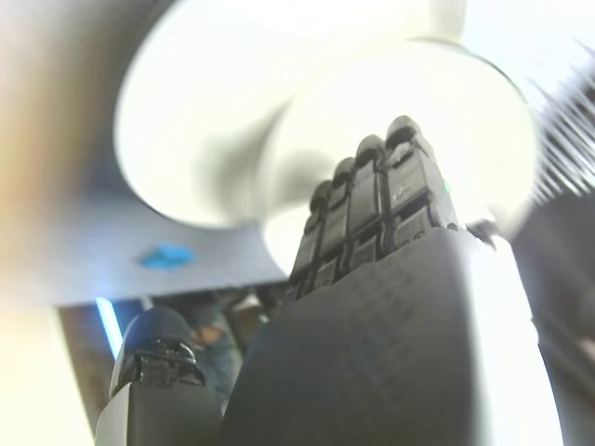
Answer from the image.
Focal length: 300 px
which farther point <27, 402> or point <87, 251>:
point <27, 402>
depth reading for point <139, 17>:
11 cm
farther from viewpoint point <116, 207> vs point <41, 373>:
point <41, 373>
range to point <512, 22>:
23 cm
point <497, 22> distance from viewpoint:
22 cm
